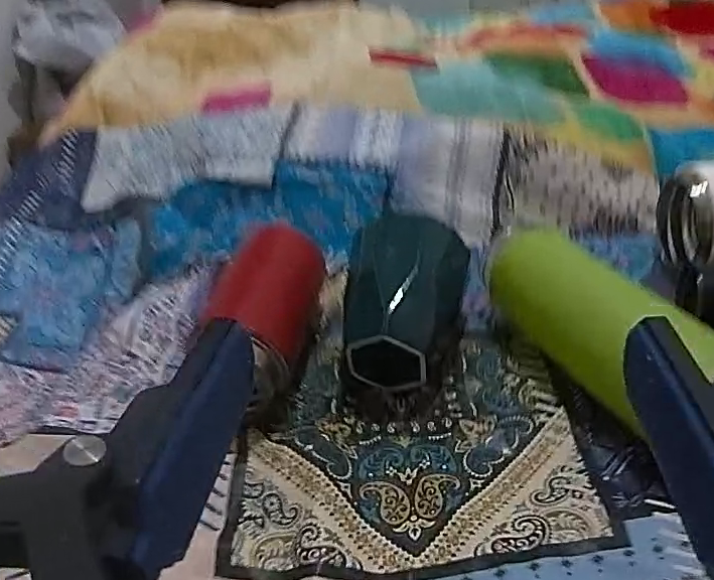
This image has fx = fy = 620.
How far does the spot at (568,160) lie from the point of view of this shot? -> Looks like 639 millimetres.
What distance separates the spot at (481,376) from the camera? -> Around 347 millimetres.
Of the spot at (53,287) and the spot at (37,89), which has the smaller depth? -> It's the spot at (53,287).
Find which of the spot at (203,178) and the spot at (303,324) lies farther from the camera. -> That would be the spot at (203,178).
Straight-line distance, the spot at (37,89) to the spot at (53,287)? -> Close to 1351 millimetres.
What's the distance to the spot at (422,323) from the camera position? -> Depth: 322 millimetres.
